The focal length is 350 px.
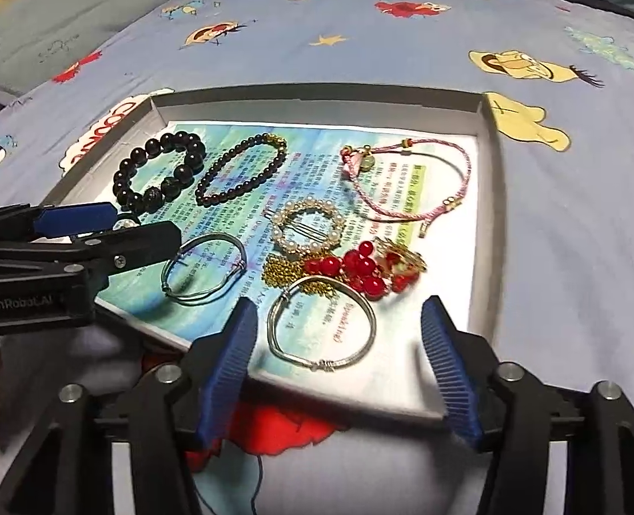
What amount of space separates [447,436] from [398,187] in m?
0.137

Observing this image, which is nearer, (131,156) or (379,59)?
(131,156)

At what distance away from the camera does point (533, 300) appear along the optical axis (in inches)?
5.51

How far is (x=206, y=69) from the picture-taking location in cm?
38.2

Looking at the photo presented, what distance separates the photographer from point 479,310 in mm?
131

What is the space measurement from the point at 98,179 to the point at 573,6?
3.193 ft

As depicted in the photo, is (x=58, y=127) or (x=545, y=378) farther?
(x=58, y=127)

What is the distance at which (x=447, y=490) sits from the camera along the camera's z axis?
3.95 inches

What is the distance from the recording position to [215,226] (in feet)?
0.674

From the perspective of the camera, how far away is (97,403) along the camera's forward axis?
6.9 cm

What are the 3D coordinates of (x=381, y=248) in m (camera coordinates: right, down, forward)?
(0.030, -0.004, 0.166)

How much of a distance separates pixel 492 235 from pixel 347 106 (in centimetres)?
14.5

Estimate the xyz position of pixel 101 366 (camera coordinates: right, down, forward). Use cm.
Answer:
(-11.3, 6.0, 15.4)

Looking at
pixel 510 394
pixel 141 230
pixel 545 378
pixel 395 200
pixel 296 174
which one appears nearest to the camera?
pixel 510 394

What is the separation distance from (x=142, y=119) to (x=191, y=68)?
0.162m

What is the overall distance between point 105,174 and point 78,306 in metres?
0.208

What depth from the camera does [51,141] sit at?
1.095ft

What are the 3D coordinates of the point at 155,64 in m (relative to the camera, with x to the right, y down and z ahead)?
(-0.252, -0.284, 0.437)

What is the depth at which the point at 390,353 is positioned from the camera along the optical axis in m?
0.140

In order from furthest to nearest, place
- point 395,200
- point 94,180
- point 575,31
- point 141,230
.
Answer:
point 575,31, point 94,180, point 395,200, point 141,230

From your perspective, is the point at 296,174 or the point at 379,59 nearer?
the point at 296,174

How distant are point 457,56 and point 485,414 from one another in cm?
37.5

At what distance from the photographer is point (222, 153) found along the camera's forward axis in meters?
0.252
